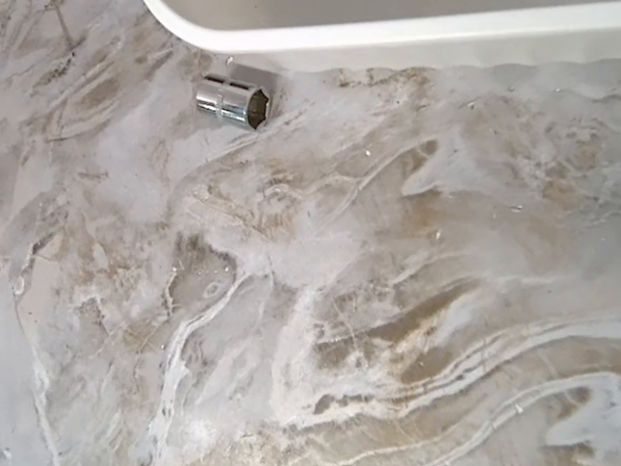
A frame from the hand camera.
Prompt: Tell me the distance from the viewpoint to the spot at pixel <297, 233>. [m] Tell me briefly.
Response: Roughly 0.258 metres from the viewpoint.

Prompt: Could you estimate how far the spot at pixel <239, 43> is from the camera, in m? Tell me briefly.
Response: Depth: 0.199 metres.

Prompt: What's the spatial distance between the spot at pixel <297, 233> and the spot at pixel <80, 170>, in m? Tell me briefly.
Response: Close to 0.121 metres.

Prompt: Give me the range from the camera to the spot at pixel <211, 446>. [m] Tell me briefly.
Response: About 0.267 metres.

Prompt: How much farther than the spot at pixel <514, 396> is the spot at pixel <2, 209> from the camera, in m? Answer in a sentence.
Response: The spot at pixel <2, 209> is 0.114 metres farther back.

